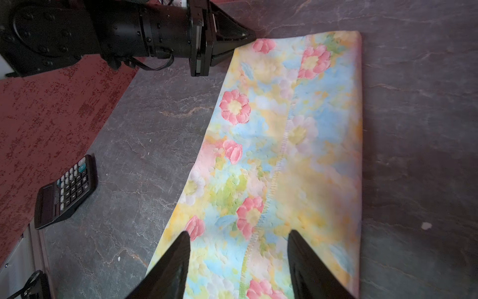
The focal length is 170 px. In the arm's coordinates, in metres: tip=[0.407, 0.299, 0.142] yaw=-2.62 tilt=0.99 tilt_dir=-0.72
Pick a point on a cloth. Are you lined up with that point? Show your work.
Cloth: at (274, 179)
Spot straight below the gripper: (277, 238)
Gap right in the image ~ 0.003 m
Gap up in the image ~ 0.057 m
Image right, in the arm's axes = (cos(yaw), sin(yaw)) = (cos(-2.62), sin(-2.62)) = (-0.867, -0.498)
Image up, in the arm's axes = (-sin(yaw), cos(yaw)) = (0.498, -0.867)
Move = gap right * image right + gap up * image up = 0.003 * (-0.867, -0.498) + 0.057 * (0.498, -0.867) = (0.026, -0.051) m
New position = tip + move = (0.407, 0.299) + (0.026, -0.051) = (0.433, 0.248) m
Length of the move = sqrt(0.026**2 + (-0.051)**2) = 0.057 m
Lined up (within 0.02 m)? 0.057 >= 0.02, so no
